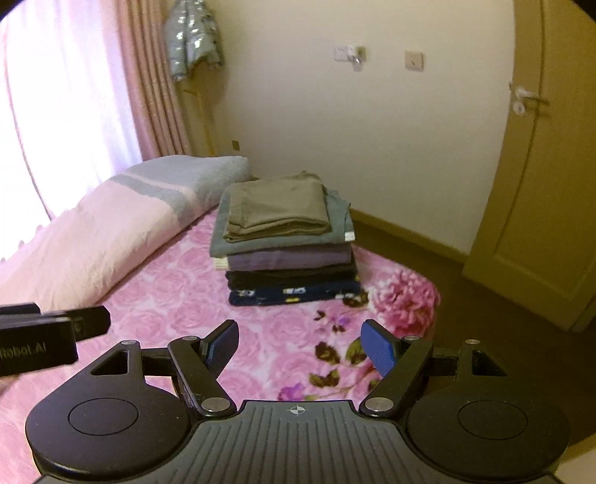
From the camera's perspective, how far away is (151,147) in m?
1.384

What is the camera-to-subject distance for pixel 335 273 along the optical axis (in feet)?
1.986

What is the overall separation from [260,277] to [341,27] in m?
1.165

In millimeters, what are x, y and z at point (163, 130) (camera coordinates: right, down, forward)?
(-840, -772, 1401)

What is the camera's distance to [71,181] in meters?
1.178

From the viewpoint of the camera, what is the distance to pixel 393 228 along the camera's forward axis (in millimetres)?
1380

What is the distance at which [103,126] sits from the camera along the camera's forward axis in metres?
1.159

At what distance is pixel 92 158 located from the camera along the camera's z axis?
1207mm

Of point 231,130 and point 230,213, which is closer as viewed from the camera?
point 230,213

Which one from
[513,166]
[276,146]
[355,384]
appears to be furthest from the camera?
[276,146]

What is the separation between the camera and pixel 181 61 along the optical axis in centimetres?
123.2

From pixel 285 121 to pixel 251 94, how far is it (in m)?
0.311

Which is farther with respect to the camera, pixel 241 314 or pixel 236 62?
pixel 236 62

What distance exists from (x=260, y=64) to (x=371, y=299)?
143.4cm

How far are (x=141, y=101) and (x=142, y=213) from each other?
3.160 ft

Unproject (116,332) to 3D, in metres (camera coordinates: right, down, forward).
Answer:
(-0.506, 0.206, 0.612)

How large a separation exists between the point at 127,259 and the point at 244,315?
1.371 ft

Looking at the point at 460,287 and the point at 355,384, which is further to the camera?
the point at 460,287

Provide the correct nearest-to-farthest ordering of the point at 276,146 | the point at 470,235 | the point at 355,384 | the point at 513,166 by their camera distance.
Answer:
the point at 355,384 → the point at 513,166 → the point at 470,235 → the point at 276,146

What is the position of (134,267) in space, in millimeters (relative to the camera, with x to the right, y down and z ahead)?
(-520, 31, 745)

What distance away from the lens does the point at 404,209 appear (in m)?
1.284

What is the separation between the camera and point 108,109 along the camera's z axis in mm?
1129

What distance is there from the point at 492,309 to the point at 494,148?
2.273 ft
